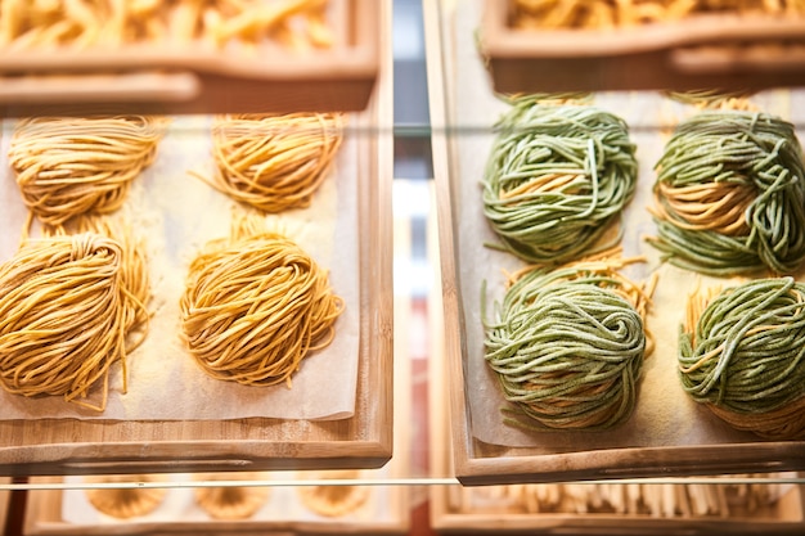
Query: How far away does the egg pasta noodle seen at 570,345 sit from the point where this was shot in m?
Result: 0.764 m
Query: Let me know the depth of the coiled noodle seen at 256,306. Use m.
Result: 0.790 m
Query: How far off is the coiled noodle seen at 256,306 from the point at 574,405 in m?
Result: 0.206 m
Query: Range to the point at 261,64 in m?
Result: 0.757 m
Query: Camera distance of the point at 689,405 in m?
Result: 0.798 m
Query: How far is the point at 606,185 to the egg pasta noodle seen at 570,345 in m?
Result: 0.143 m
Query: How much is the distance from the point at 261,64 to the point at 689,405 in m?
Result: 0.340 m
